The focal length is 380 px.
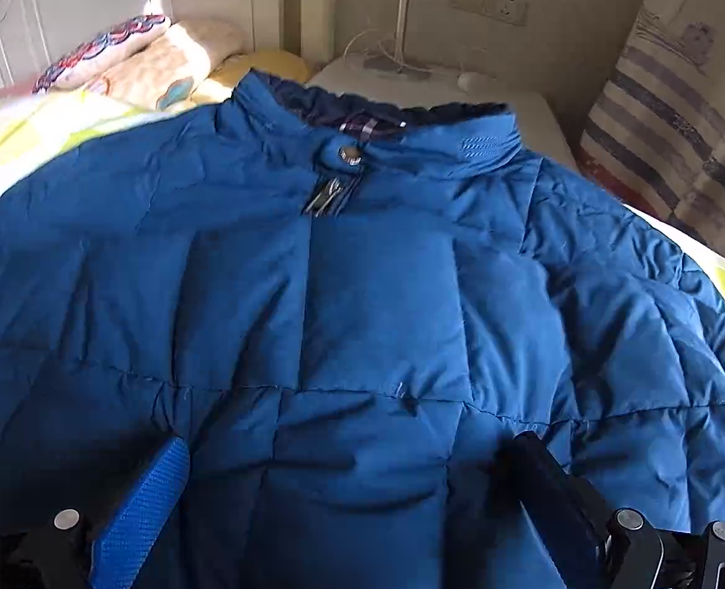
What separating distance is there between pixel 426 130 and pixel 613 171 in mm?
573

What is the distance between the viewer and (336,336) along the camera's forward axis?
10.7 centimetres

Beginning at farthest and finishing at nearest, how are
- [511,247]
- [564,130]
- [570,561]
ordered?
1. [564,130]
2. [511,247]
3. [570,561]

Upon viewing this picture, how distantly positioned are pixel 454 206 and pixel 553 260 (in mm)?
51

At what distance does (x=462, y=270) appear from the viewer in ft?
0.43

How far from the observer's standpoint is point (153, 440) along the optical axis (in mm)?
91

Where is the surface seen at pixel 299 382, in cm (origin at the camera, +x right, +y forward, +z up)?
(-1.7, 9.9, -2.3)

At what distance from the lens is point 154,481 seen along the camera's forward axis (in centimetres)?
7.2

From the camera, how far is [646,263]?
6.41 inches

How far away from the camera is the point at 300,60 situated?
0.76 meters

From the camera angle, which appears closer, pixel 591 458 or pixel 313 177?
pixel 591 458

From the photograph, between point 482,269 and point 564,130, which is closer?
point 482,269

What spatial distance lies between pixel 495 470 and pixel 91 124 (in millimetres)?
411

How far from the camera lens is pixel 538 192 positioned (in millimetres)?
187

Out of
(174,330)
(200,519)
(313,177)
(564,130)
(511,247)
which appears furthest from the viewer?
(564,130)

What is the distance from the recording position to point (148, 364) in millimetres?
103

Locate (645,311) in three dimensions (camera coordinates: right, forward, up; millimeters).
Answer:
(116, 125, -3)

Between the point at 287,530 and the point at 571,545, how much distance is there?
0.07 m

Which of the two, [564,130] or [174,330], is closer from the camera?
[174,330]

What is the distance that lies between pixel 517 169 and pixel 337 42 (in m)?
0.83

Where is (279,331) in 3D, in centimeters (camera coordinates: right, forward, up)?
(-2.4, 10.7, -1.1)

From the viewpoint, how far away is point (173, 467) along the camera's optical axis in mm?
82

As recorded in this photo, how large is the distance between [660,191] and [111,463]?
77.7 centimetres
